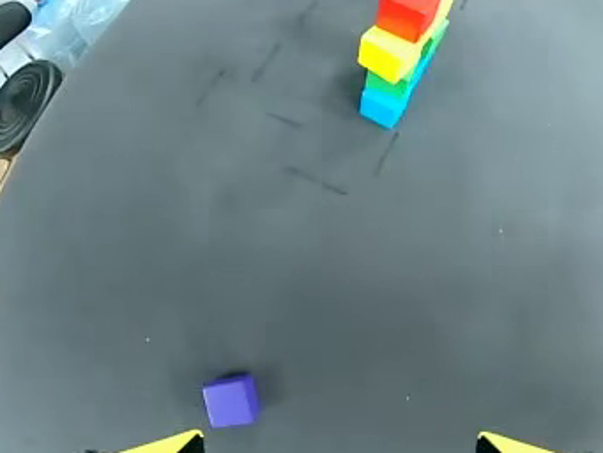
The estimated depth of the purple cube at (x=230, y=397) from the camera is 224 millimeters.
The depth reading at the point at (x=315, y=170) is 288 millimeters.
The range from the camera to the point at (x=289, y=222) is 279 millimeters.
